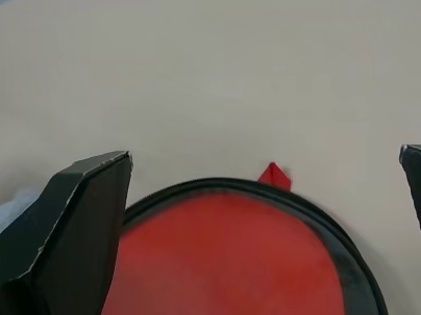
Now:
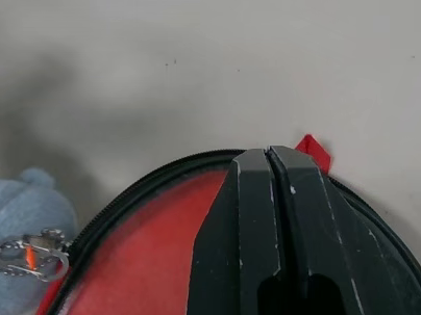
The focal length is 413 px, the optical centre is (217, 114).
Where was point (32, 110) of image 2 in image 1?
[2, 180]
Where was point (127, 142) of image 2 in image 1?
hidden
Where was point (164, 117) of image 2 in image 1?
hidden
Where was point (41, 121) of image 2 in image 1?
[10, 190]
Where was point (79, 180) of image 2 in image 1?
hidden
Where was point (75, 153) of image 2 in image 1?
hidden
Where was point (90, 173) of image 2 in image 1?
hidden
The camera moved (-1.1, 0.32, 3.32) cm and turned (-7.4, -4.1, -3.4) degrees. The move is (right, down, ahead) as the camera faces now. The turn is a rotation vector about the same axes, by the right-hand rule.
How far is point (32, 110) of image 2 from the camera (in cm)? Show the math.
Same point in image 1: (2, 180)
Lens distortion: small
With the camera's turn undone = (2, 180) rotated by (7.4, 4.1, 3.4) degrees = (38, 113)
Shift in x = 38 − 32 = 6 px, too small to triangulate
Depth by eye ≈ 31.4 cm
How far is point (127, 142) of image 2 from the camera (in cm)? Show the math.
Same point in image 1: hidden, so can't triangulate
Depth by eye ≈ 27.2 cm
